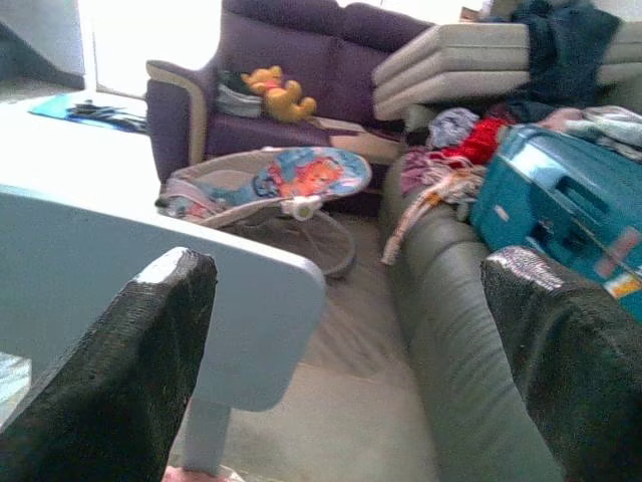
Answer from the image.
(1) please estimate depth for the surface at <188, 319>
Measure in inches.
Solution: 3.2 in
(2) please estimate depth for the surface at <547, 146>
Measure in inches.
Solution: 31.8 in
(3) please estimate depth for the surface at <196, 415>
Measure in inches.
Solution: 18.4 in
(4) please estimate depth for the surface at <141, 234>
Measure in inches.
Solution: 15.3 in
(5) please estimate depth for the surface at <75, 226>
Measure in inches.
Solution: 15.4 in
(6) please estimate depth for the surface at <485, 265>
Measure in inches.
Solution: 4.1 in
